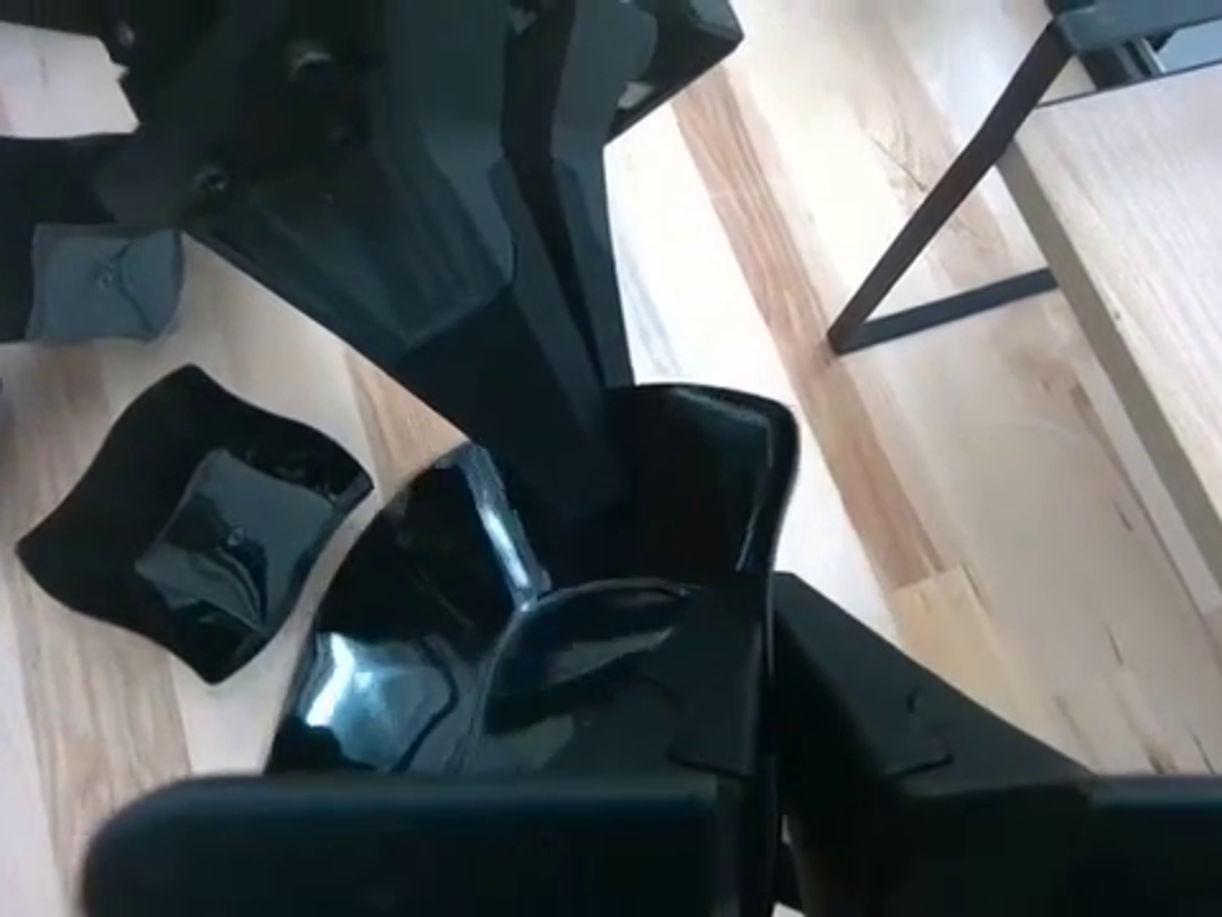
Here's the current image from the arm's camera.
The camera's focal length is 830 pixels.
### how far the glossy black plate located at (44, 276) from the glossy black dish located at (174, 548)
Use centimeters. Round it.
12 cm.

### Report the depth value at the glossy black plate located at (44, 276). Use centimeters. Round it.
31 cm.

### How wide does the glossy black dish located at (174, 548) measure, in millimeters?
81 mm.

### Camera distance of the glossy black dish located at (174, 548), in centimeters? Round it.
29 cm.

